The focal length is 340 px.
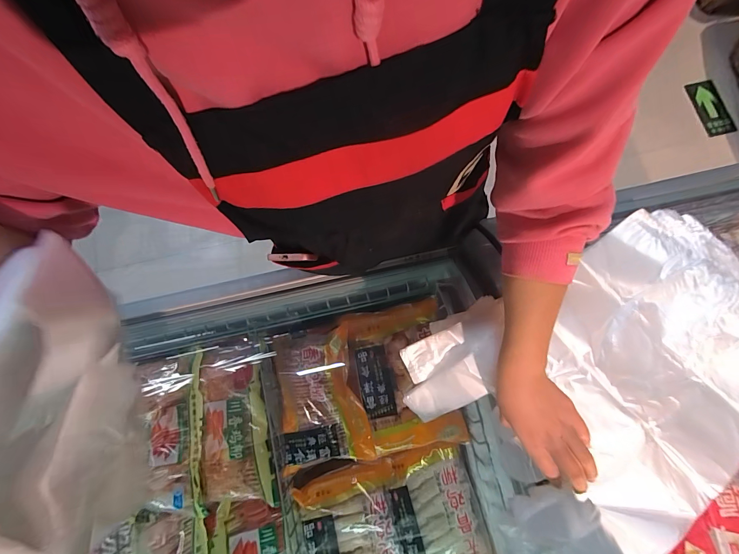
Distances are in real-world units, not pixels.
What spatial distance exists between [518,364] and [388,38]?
34.3 centimetres

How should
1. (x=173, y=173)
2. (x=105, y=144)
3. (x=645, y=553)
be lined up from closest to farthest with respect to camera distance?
1. (x=105, y=144)
2. (x=173, y=173)
3. (x=645, y=553)

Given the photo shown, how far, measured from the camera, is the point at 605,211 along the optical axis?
32.2 cm

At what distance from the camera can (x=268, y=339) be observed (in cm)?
81.6

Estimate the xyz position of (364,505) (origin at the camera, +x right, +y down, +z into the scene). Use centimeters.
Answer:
(-1.0, 49.1, 73.4)

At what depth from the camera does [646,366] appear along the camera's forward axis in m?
0.447

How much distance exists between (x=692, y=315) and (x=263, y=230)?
0.563 meters

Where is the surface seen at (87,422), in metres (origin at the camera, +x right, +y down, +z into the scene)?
(-0.194, 0.100, 0.234)

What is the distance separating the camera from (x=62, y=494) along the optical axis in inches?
8.41

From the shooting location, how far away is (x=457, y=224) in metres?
0.592

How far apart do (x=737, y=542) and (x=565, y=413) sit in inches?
35.11

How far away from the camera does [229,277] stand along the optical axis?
175.1 centimetres

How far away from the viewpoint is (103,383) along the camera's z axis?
0.828 ft

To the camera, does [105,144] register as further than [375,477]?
No

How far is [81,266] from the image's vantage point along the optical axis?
0.260 metres

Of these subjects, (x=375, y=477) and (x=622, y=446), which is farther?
(x=375, y=477)

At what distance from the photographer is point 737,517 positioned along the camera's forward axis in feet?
2.677

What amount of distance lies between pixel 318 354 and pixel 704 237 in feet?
2.336

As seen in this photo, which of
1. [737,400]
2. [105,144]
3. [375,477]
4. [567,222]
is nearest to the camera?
[105,144]

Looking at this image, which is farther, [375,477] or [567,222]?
[375,477]

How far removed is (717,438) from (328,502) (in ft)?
2.205

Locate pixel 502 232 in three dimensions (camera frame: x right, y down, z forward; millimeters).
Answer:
(151, -51, 387)

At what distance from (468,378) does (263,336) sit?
0.523 metres
